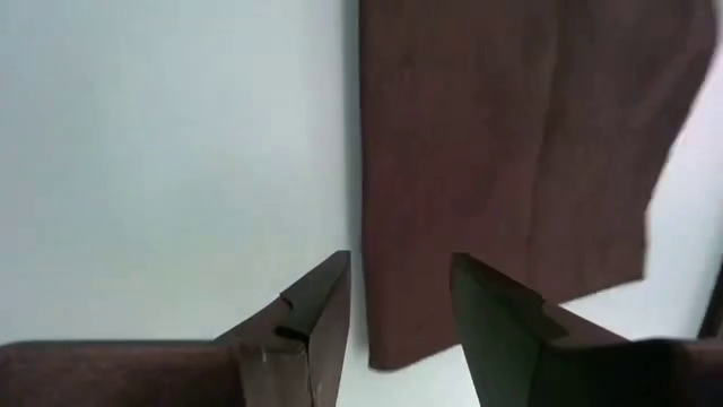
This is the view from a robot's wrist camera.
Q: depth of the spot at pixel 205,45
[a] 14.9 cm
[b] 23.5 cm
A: a
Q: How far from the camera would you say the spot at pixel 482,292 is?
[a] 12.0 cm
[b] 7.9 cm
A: b
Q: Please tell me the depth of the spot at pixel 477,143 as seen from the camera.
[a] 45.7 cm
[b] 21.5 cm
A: b
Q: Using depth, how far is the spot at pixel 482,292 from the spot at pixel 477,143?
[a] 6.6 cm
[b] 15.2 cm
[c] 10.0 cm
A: b
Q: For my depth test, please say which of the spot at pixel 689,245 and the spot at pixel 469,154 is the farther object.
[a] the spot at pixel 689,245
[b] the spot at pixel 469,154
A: a
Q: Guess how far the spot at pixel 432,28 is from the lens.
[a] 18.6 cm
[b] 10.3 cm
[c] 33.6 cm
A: a
